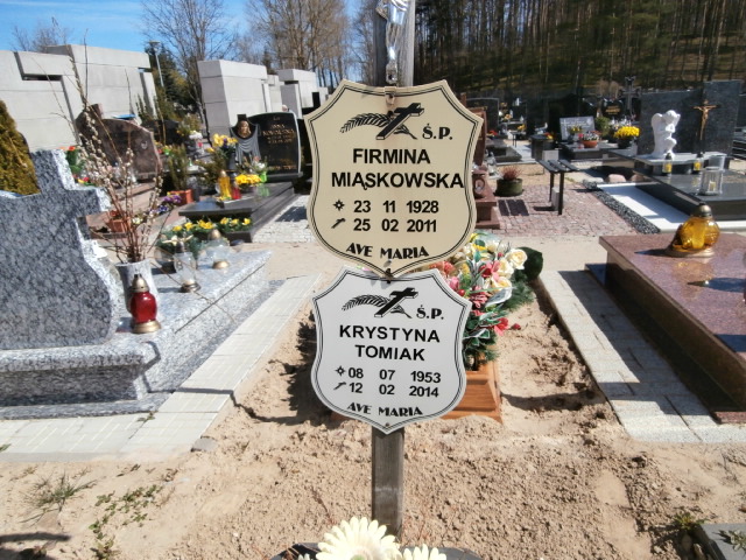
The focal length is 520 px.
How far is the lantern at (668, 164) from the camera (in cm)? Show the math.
Edges: (669, 150), (666, 175)
True size ≈ 32.2 cm
Size in pixels = √((669 − 666)² + (175 − 150)²) = 25 px
Distance = focal length × true size ÷ size in pixels = 520 × 32.2 ÷ 25 = 669.8 cm
